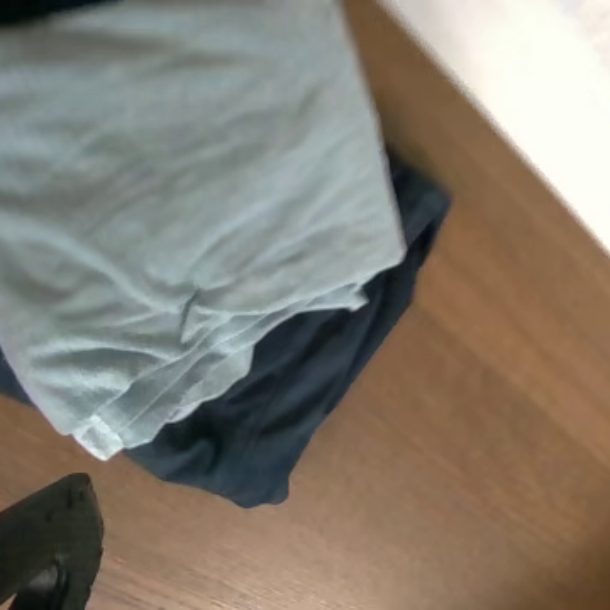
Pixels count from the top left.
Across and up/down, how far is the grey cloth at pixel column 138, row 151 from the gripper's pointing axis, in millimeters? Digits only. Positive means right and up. (-99, 29)
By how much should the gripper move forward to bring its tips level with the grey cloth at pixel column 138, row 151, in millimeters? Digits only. 167
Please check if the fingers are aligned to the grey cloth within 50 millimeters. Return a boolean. false
